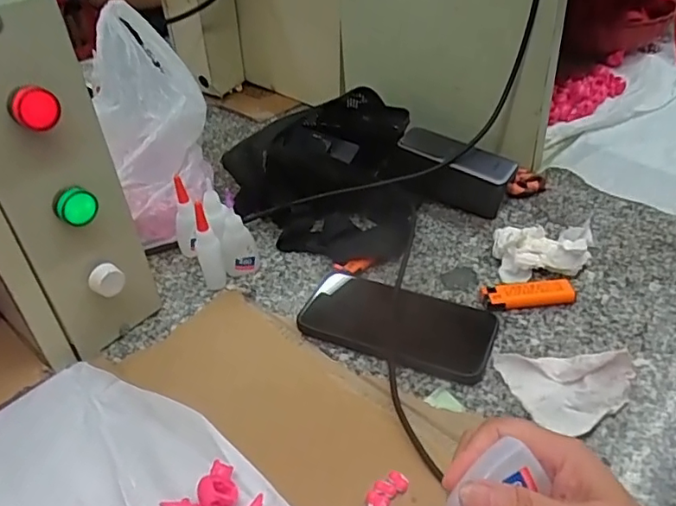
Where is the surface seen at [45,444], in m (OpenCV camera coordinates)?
(-0.209, 0.137, 0.400)

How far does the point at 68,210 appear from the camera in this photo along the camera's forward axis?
413 mm

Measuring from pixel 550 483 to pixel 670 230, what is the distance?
0.427 m

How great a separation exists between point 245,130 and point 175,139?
0.688 feet

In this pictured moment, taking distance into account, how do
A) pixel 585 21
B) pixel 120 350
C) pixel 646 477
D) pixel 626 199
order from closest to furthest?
pixel 646 477
pixel 120 350
pixel 626 199
pixel 585 21

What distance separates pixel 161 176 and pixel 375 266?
27.4 cm

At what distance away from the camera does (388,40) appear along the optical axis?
75.5cm

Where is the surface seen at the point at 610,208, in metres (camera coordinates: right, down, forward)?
(0.304, -0.050, 0.623)

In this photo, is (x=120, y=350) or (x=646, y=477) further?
(x=120, y=350)

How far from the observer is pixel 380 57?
30.27 inches

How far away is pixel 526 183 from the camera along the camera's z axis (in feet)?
2.150

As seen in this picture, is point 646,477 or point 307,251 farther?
point 307,251

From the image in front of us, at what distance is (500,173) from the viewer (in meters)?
0.591

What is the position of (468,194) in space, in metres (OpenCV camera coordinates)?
(0.145, -0.065, 0.623)

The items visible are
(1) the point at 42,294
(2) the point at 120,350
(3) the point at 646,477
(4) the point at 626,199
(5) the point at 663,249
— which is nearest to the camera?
(3) the point at 646,477

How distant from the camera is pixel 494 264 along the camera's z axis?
1.816 feet

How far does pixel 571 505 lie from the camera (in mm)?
251

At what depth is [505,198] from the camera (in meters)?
0.645

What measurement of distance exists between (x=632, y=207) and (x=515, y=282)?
20.3cm

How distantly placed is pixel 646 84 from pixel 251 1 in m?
0.610

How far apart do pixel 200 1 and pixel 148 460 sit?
0.711m

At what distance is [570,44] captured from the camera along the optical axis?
33.76 inches

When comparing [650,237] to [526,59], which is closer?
[650,237]
